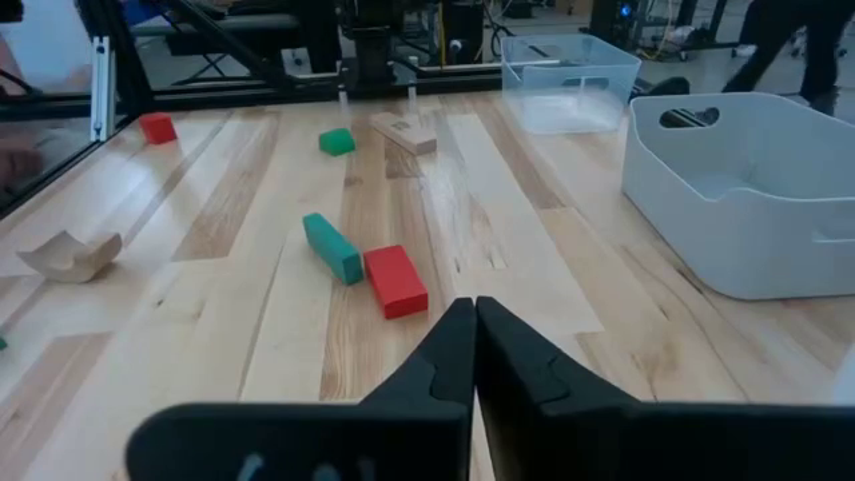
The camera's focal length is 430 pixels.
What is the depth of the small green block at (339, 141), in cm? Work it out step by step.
Actual span ≈ 4.0 cm
Endpoints: (319, 147), (351, 138)
Span in the image = √((351 - 319)² + (147 - 138)²) = 33 px
Distance from the camera = focal length × actual span / span in the image = 430 × 4.0 / 33 = 52.1 cm
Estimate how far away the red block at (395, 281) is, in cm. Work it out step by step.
Actual span ≈ 3.2 cm
Endpoints: (375, 290), (416, 272)
Span in the image = √((416 - 375)² + (290 - 272)²) = 45 px
Distance from the camera = focal length × actual span / span in the image = 430 × 3.2 / 45 = 30.6 cm
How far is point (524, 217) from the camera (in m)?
0.387
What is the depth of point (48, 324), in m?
0.289
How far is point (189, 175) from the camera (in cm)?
47.2
